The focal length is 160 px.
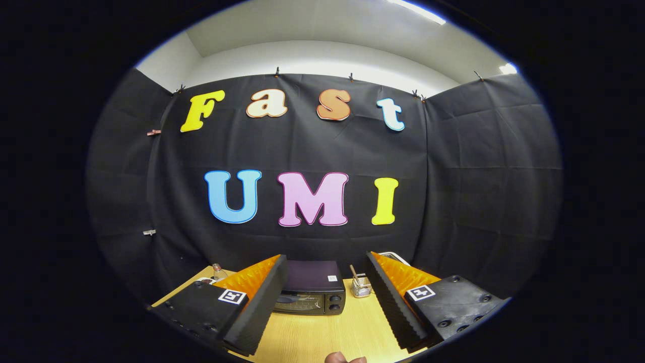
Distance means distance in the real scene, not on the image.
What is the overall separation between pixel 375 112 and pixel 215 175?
3.388ft

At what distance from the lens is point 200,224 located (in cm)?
70.0

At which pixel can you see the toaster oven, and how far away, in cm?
[311, 291], 41.4 cm

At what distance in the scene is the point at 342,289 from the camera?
419 mm

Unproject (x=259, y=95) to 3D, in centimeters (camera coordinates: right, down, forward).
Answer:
(-40.7, -61.2, 76.7)

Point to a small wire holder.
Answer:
(361, 287)

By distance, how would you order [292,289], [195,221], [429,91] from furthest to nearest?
[429,91]
[195,221]
[292,289]

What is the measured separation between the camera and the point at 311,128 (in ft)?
2.709

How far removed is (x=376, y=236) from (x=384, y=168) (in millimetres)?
464

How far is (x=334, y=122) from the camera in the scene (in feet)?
2.787

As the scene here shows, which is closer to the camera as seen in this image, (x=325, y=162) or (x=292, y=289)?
(x=292, y=289)

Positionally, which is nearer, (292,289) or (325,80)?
(292,289)

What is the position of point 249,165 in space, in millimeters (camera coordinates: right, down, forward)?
(-399, -109, 766)

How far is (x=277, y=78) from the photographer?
0.786 meters

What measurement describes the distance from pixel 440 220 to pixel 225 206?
4.241 feet

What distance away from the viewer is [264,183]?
2.560 ft

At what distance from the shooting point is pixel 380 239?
890 millimetres

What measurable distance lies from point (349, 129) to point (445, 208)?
82.9 cm

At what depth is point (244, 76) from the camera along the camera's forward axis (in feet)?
2.419
